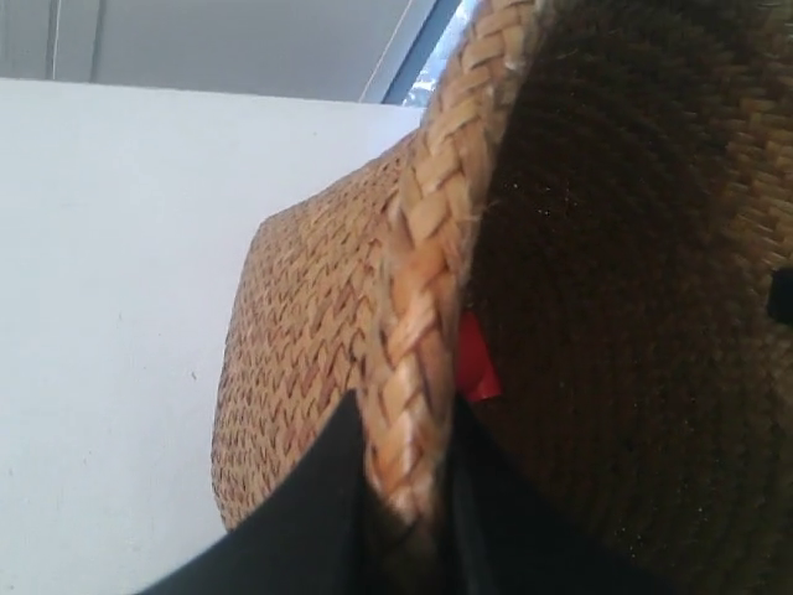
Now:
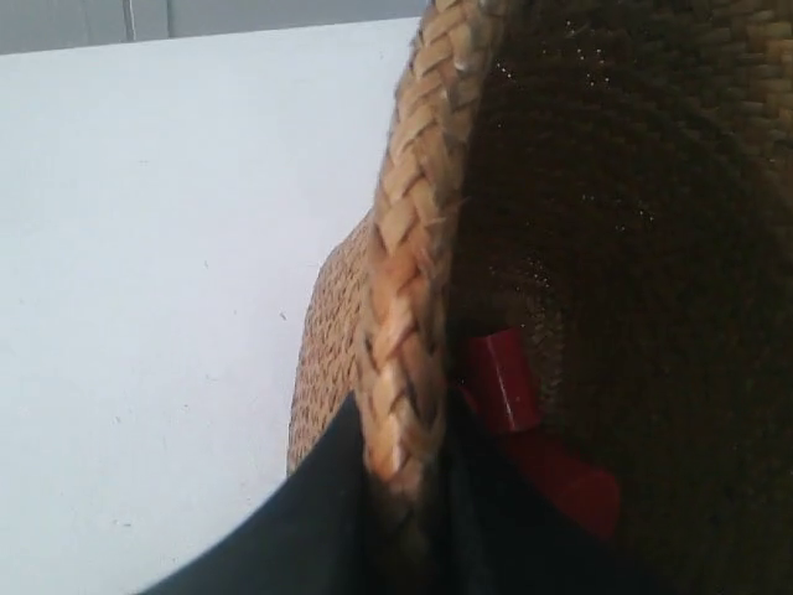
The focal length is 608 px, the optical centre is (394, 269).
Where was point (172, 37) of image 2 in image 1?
[97, 82]
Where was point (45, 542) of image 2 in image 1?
out of view
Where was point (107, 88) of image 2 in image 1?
[25, 124]
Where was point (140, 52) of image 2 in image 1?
[65, 93]
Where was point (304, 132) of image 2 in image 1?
[225, 193]
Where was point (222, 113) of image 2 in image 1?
[144, 164]
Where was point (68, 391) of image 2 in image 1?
out of view
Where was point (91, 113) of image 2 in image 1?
[5, 147]
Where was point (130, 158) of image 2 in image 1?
[43, 197]
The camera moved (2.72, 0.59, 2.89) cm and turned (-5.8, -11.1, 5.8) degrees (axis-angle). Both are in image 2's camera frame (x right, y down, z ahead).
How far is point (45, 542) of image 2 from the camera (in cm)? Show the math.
Same point in image 1: out of view, so can't triangulate
Depth by eye ≈ 32.6 cm
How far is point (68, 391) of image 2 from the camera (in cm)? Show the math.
Same point in image 1: out of view, so can't triangulate
Depth by eye ≈ 37.5 cm
